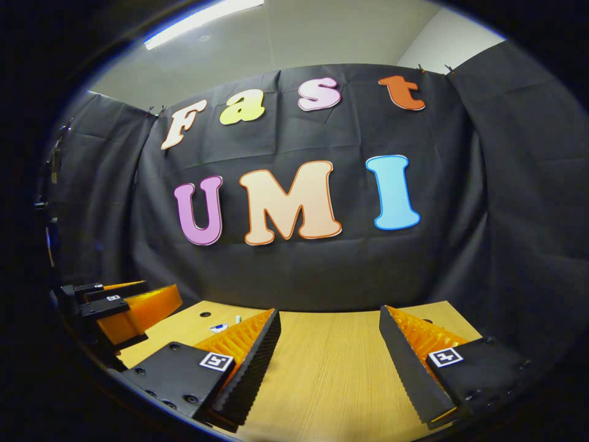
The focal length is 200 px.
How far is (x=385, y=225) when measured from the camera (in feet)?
1.993

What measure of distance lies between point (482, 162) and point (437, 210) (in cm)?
40.2

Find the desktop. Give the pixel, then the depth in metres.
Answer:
(329, 368), 0.341 metres

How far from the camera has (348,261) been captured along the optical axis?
0.636 metres

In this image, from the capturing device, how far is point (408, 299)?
1.943 ft

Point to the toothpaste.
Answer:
[218, 327]

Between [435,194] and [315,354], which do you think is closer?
[315,354]

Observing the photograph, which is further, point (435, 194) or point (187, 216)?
point (187, 216)

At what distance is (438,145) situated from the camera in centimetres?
58.6

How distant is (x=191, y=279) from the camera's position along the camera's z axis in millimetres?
744

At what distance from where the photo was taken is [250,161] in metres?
0.713

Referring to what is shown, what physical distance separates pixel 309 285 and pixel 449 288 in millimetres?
557

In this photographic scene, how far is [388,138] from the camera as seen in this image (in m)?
0.636

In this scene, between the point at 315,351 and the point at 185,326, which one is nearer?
the point at 315,351

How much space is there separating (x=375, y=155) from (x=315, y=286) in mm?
588

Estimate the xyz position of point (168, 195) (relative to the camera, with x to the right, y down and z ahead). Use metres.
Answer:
(-0.566, -0.128, 0.734)

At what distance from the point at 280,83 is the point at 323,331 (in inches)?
45.78

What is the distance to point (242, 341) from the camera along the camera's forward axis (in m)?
0.093

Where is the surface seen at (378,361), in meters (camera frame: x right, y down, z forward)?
(0.184, 0.388, 0.327)
